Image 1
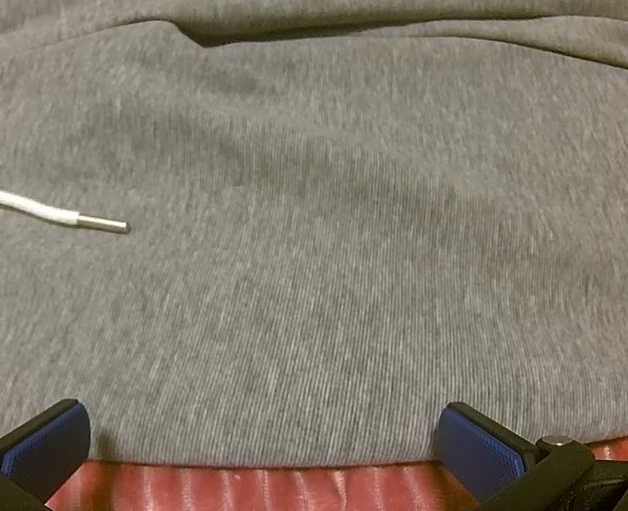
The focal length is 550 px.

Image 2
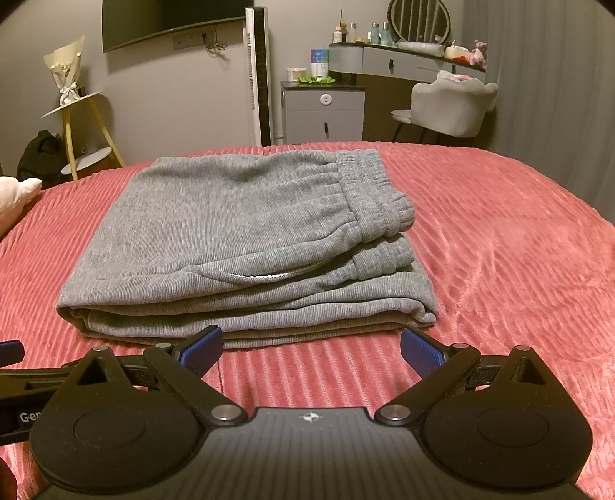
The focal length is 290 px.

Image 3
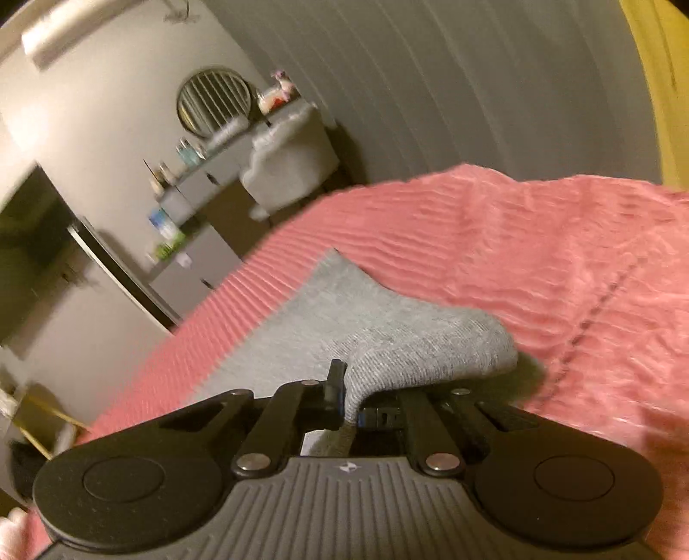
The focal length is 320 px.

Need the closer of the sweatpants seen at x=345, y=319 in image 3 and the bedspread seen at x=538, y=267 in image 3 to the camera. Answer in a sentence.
For the sweatpants seen at x=345, y=319 in image 3 versus the bedspread seen at x=538, y=267 in image 3, closer to the camera is the bedspread.
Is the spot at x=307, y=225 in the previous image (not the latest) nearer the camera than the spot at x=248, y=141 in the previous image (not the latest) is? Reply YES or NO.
YES.
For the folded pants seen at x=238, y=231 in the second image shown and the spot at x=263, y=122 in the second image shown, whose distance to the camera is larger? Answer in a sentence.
Checking the folded pants seen at x=238, y=231 in the second image shown against the spot at x=263, y=122 in the second image shown, the farther from the camera turns out to be the spot at x=263, y=122 in the second image shown.
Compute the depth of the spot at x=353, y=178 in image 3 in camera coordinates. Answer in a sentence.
The estimated depth of the spot at x=353, y=178 in image 3 from the camera is 1755 mm.
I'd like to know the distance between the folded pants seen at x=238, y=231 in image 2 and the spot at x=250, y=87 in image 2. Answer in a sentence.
As the crow flies, the folded pants seen at x=238, y=231 in image 2 to the spot at x=250, y=87 in image 2 is 1658 mm.
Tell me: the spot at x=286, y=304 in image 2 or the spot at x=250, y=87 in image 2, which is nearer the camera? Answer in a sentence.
In the depth comparison of the spot at x=286, y=304 in image 2 and the spot at x=250, y=87 in image 2, the closer one is the spot at x=286, y=304 in image 2.
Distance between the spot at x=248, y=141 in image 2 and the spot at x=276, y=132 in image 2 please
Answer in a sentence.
Taking depth into account, the spot at x=248, y=141 in image 2 and the spot at x=276, y=132 in image 2 are 373 mm apart.
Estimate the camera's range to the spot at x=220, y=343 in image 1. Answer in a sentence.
The spot at x=220, y=343 in image 1 sits 237 mm from the camera.
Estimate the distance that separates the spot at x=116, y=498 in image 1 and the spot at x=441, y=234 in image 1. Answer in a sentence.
In the real scene, the spot at x=116, y=498 in image 1 and the spot at x=441, y=234 in image 1 are separated by 195 mm, point to point.
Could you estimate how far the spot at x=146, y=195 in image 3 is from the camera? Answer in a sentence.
The picture puts the spot at x=146, y=195 in image 3 at a depth of 1632 mm.
